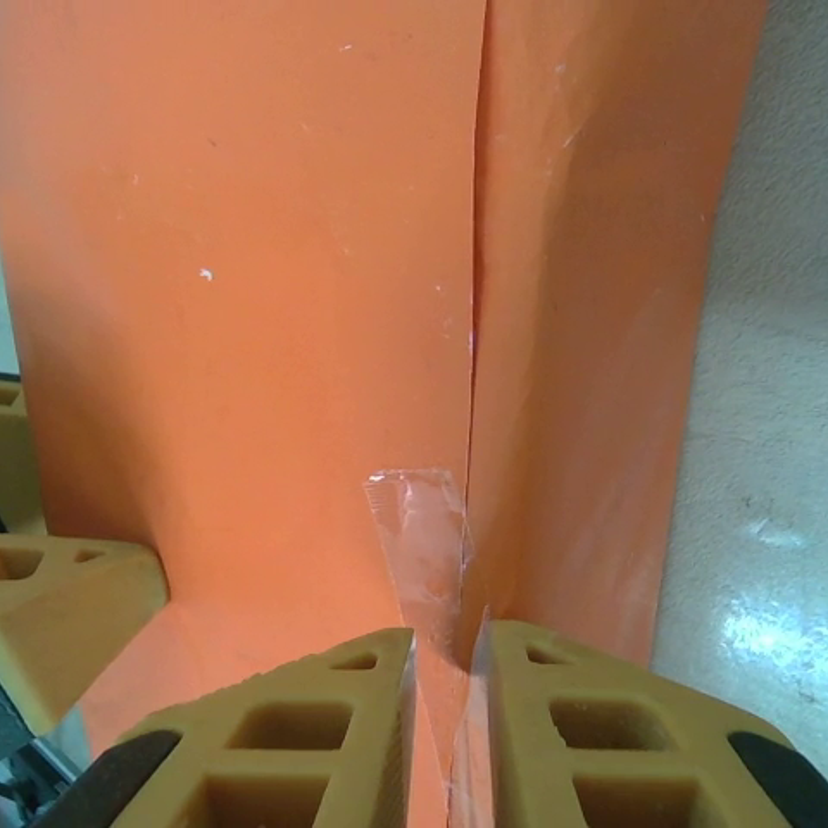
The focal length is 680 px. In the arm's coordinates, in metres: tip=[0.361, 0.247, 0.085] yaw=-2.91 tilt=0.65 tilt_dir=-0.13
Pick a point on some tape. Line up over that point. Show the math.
Tape: pixel (416, 549)
Where the gripper would land: (467, 645)
Offset right in the image ≈ -0.009 m
Offset up in the image ≈ 0.012 m
Image right, in the arm's axes = (cos(yaw), sin(yaw)) = (cos(-2.91), sin(-2.91)) = (-0.973, -0.230)
Image up, in the arm's axes = (-sin(yaw), cos(yaw)) = (0.230, -0.973)
Move = offset right × image right + offset up × image up = -0.009 × (-0.973, -0.230) + 0.012 × (0.230, -0.973) = (0.012, -0.010) m
New position = tip + move = (0.361, 0.247) + (0.012, -0.010) = (0.373, 0.237) m
Length of the move = √(0.012² + (-0.010)²) = 0.016 m
Lined up to begin with (within 0.02 m)? 0.016 < 0.02, so yes
